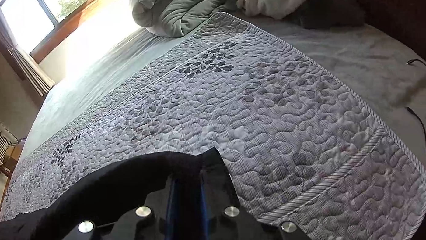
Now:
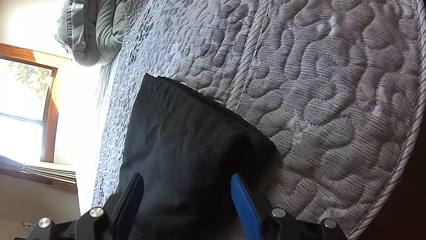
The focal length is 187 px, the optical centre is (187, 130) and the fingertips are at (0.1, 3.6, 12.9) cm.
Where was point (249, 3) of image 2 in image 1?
[316, 173]
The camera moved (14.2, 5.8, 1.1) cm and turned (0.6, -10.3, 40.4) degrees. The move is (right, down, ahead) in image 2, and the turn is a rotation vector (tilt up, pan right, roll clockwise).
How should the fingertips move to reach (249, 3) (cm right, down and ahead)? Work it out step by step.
Same point in image 1: (316, 173)
Lens distortion: too large to triangulate
Estimated depth ~ 16.3 cm
Right of the camera ~ 6.9 cm
Down from the camera ~ -13.9 cm
Offset = (right, down, depth) - fingertips = (6.9, -13.9, 16.3) - (0.1, 3.6, 12.9) = (6.8, -17.5, 3.4) cm
If I closed now, would that point be between the fingertips? no
